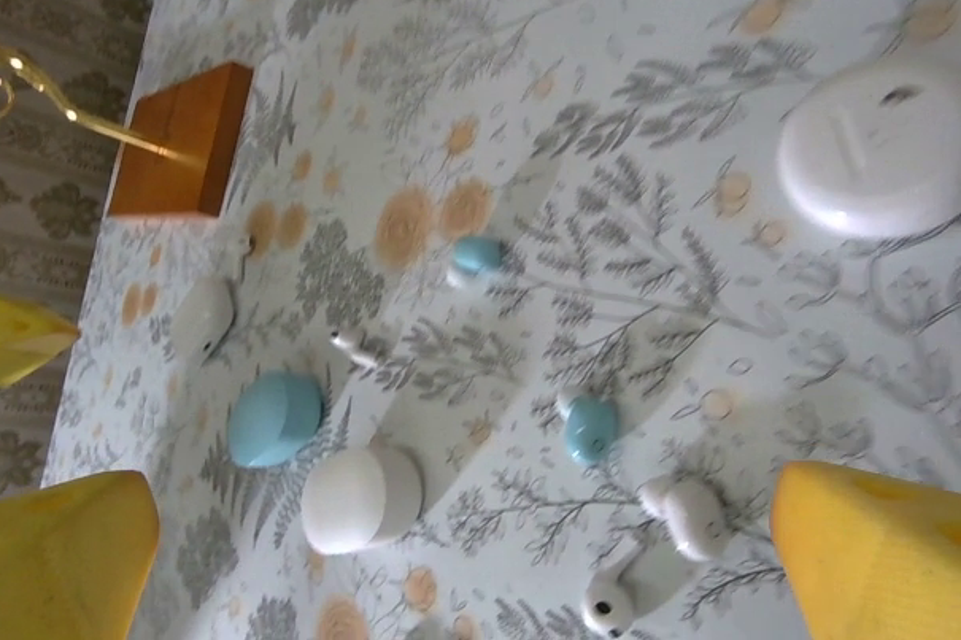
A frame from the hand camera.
[request] Considering the pale blue earbud and the white case located at (x=361, y=497), which is farther from the gripper's fingertip position?
(1) the white case
(2) the pale blue earbud
[reply] 1
[request] Which lateral direction decreases the gripper's distance from the light blue case located at (x=275, y=420)?
(1) right
(2) left
[reply] 2
[request] Would getting the pale blue earbud to the light blue case located at (x=275, y=420) involve moving it closer to the camera or farther from the camera?
(1) farther
(2) closer
[reply] 1
